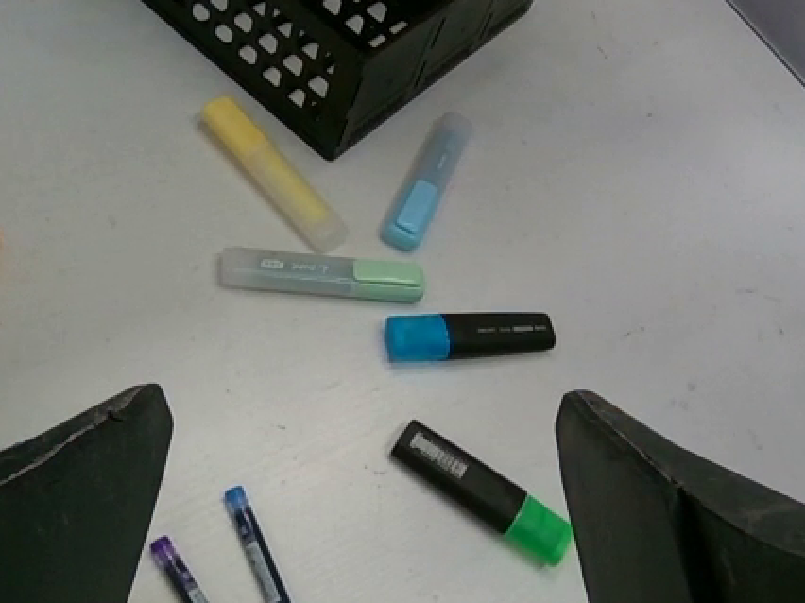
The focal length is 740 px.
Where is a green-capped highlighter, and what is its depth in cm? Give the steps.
Pixel: (246, 267)
Edge pixels: (219, 266), (424, 284)
Apparent size = √((424 - 219)² + (284 - 266)²) = 206 px
Actual size ≈ 11.8 cm
Depth = focal length · actual size / apparent size = 740 · 11.8 / 206 = 42.4 cm
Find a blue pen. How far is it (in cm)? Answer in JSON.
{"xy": [411, 214], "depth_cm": 45.5}
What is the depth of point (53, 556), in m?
0.102
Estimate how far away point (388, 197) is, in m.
0.478
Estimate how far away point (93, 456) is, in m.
0.115
